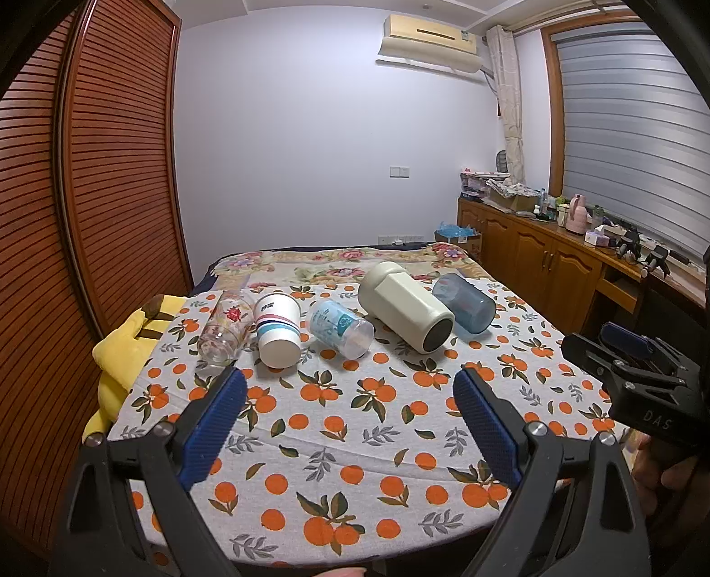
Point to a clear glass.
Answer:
(224, 330)

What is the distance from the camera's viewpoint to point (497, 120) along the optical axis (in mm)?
2053

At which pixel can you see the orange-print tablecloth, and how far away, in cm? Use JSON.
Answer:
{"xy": [345, 445], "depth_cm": 23.5}

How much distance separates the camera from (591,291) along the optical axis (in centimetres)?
105.6

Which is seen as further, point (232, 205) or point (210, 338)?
point (232, 205)

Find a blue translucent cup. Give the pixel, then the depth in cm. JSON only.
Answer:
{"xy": [464, 305], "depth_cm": 39.9}

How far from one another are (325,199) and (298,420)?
2100 mm

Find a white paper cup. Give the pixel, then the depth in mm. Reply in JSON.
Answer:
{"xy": [278, 330], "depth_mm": 318}

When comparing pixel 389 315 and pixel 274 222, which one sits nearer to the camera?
pixel 389 315

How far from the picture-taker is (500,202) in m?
1.778

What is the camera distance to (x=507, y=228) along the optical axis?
1.714 m

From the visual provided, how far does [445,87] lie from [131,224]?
8.149 ft

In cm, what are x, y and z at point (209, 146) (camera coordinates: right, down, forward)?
(-115.1, -113.1, 178.4)

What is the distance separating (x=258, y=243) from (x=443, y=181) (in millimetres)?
1695

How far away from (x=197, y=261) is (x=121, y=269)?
1624mm

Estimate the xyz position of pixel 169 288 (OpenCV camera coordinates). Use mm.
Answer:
(-811, -5, 1027)

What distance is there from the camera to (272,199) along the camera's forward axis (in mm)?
2084

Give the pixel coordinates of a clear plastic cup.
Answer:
[340,328]

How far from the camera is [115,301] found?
0.626m

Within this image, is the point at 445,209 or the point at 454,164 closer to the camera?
the point at 454,164

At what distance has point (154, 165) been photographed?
2.792ft

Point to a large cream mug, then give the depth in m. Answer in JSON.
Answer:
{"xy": [406, 307], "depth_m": 0.357}

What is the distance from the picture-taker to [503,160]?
82.46 inches
